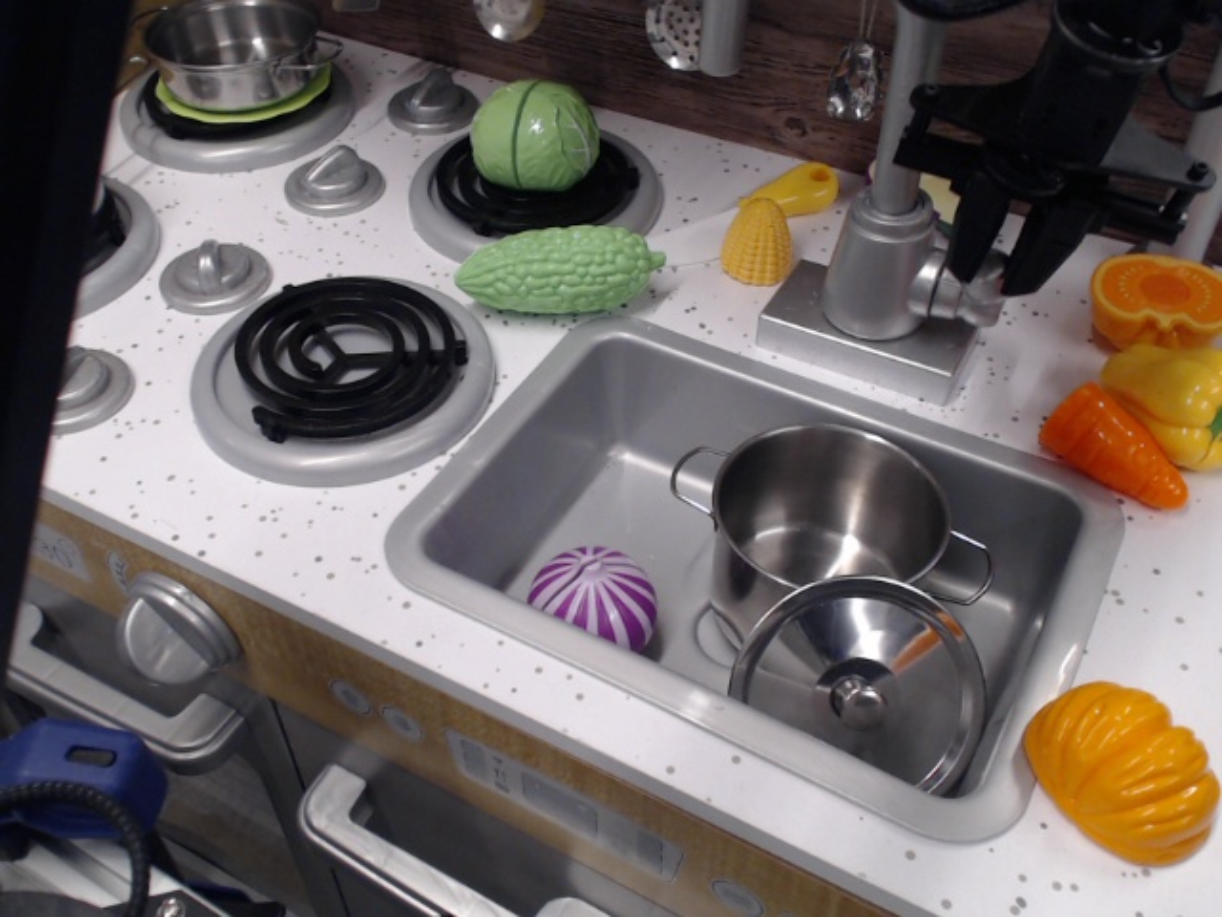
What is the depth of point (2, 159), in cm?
11.8
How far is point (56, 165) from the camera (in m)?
0.12
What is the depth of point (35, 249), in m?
0.12
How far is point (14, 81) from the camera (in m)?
0.12
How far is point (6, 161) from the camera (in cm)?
11.9
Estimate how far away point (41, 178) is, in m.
0.12
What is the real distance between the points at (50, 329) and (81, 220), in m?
0.01
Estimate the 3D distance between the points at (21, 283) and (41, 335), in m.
0.007
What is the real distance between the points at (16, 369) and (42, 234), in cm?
1.6
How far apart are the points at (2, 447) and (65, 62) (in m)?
0.04
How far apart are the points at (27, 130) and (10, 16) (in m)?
0.01
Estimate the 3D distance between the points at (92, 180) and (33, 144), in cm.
0.8
